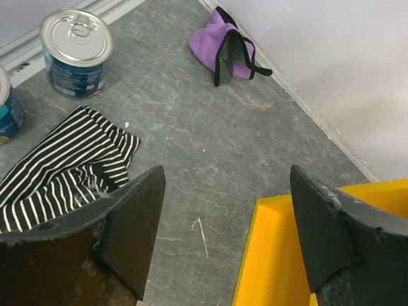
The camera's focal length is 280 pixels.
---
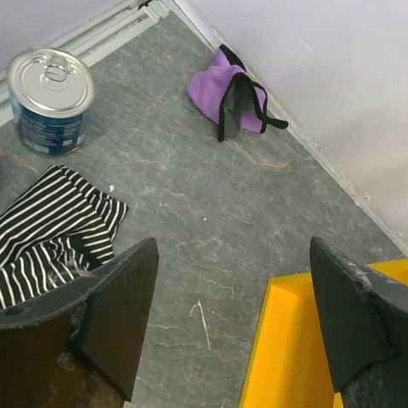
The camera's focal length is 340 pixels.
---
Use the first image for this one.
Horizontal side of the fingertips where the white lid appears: left
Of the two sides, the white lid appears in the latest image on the left.
